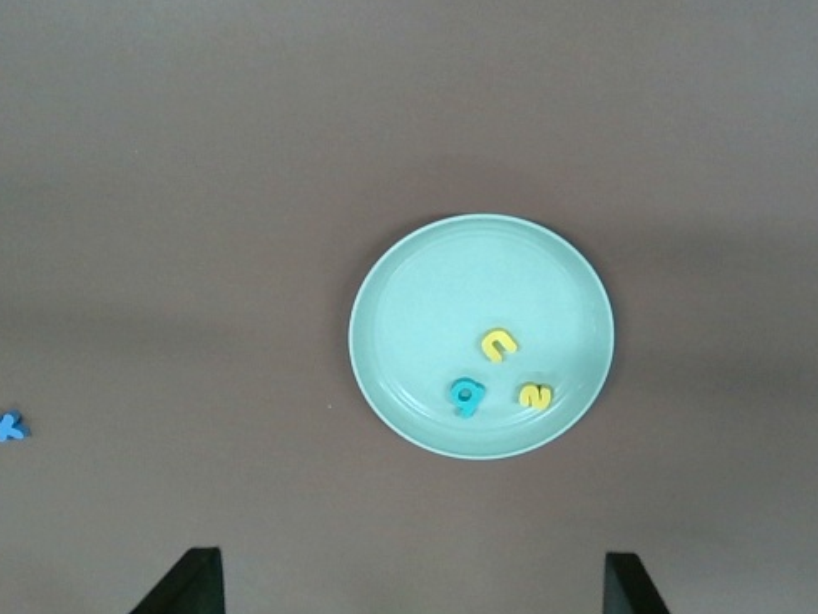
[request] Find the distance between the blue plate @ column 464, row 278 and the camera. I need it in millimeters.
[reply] It's 487 millimeters away.
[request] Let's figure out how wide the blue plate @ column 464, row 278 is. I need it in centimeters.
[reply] 19.6 centimeters
